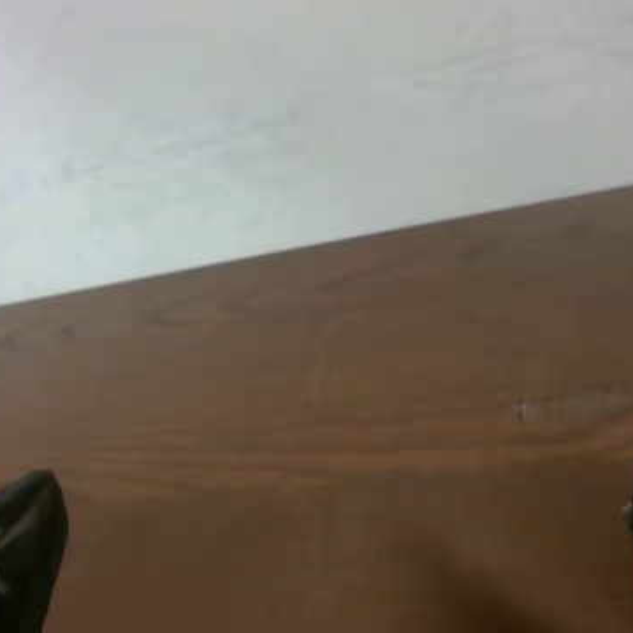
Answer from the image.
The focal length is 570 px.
### From the tips of the fingers, how far forward along the approach axis is the paler brown board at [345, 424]?
23.8cm

